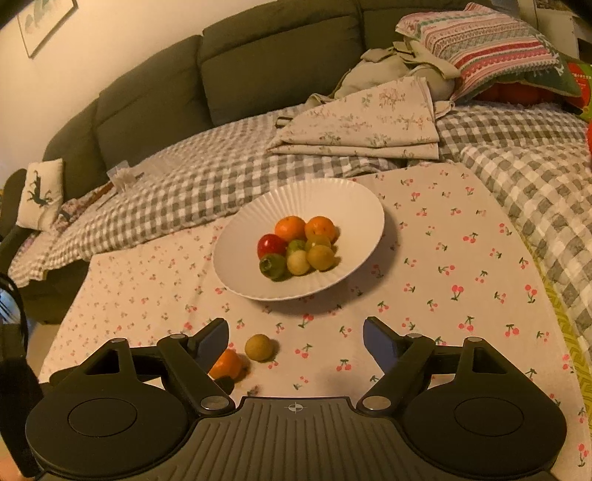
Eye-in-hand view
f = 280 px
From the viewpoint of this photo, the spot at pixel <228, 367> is 9.5 inches away.
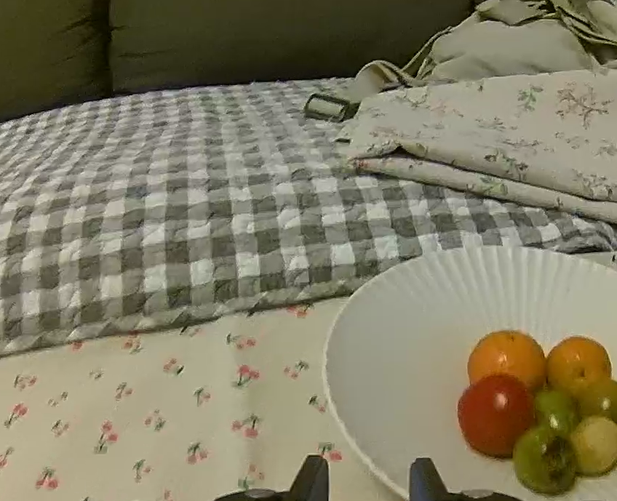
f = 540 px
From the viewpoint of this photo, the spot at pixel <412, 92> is 22.3 inches away.
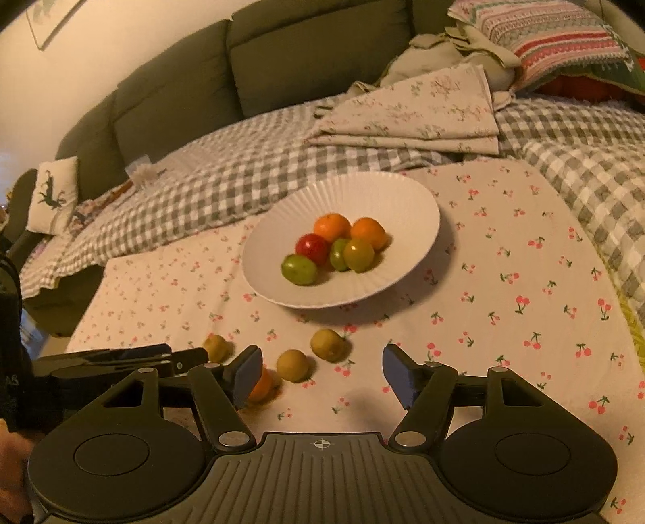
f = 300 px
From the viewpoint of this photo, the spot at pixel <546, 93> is 15.0 inches away.
